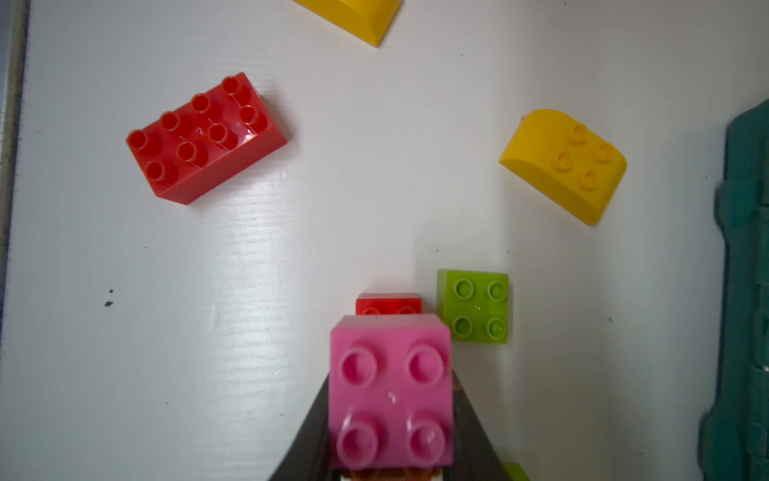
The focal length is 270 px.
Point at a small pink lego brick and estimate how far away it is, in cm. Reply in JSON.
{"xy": [391, 401], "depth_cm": 6.6}
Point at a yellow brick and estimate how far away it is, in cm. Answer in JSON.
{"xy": [556, 154], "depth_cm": 13.5}
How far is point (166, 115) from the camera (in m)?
0.127
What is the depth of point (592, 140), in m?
0.140
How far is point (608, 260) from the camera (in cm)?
15.4
